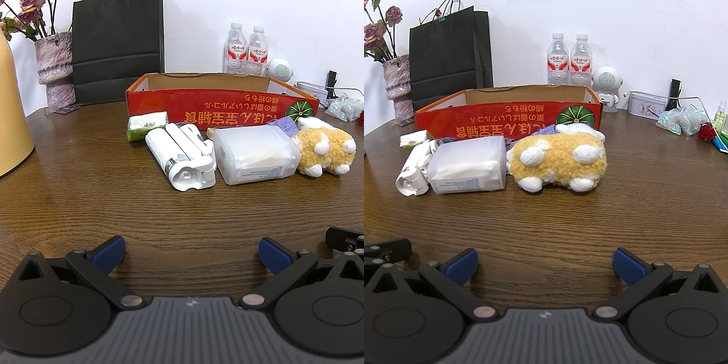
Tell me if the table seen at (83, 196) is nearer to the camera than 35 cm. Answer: yes
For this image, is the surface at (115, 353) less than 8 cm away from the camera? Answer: yes
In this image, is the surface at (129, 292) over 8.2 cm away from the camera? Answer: no
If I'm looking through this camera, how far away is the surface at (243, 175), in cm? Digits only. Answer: 20.0
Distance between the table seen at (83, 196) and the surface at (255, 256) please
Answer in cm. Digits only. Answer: 17.8
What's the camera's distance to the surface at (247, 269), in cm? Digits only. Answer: 13.7
